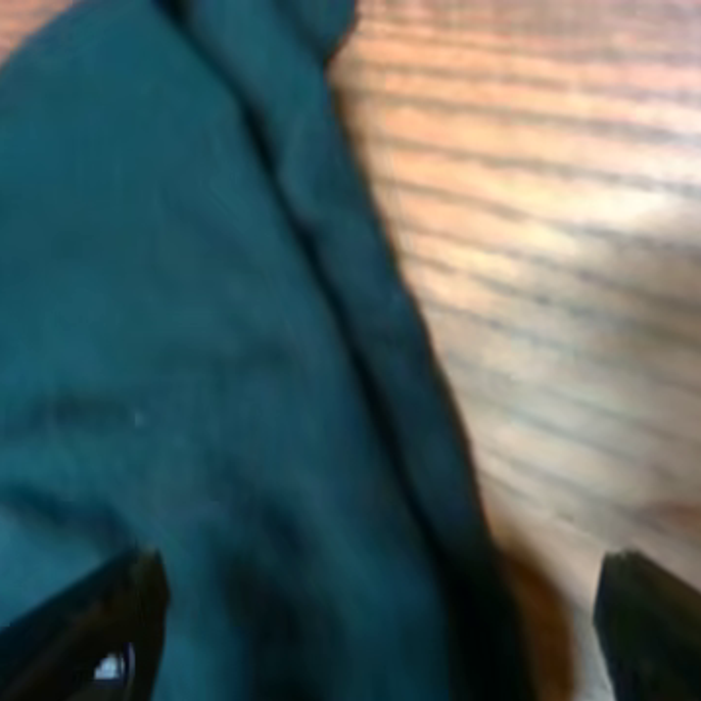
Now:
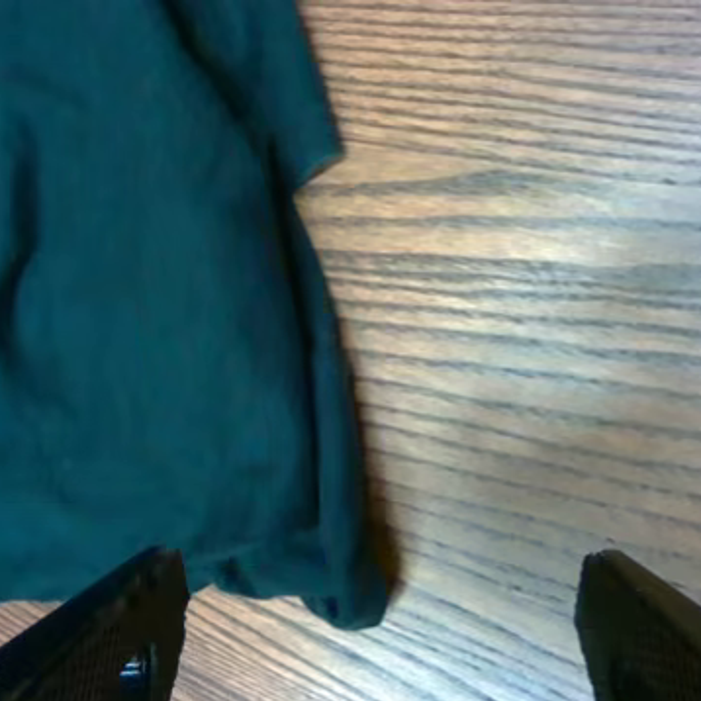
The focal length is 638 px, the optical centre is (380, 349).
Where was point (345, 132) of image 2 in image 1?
out of view
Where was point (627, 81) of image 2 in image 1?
out of view
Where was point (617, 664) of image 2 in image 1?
on the gripper
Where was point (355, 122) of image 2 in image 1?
out of view
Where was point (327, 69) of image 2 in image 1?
out of view
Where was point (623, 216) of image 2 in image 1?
out of view
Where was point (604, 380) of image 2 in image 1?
out of view
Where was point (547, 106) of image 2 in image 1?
out of view
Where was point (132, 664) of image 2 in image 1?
on the gripper
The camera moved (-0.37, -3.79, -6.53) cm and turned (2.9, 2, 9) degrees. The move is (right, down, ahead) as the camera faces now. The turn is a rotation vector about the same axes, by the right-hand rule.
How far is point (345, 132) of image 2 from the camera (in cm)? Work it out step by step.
In image 1: out of view, so can't triangulate
Estimated depth ≈ 20.2 cm
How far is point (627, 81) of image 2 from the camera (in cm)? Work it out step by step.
In image 1: out of view, so can't triangulate
Estimated depth ≈ 17.1 cm
